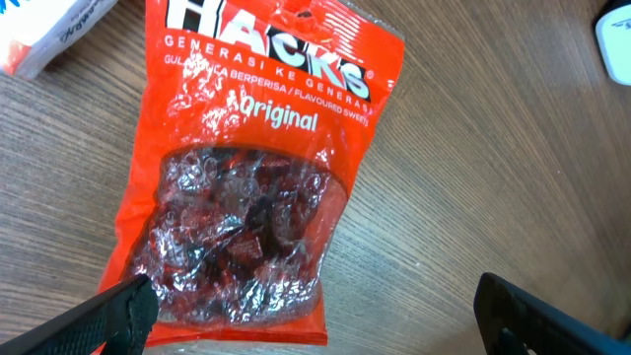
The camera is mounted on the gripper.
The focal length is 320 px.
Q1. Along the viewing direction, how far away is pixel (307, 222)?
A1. 5.2 in.

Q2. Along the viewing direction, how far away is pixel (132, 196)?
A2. 4.5 in.

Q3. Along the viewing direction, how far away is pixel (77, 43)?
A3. 4.4 in.

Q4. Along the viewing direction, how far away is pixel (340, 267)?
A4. 7.9 in.

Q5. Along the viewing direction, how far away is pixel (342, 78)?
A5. 5.1 in.

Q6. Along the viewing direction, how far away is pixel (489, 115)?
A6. 8.8 in.

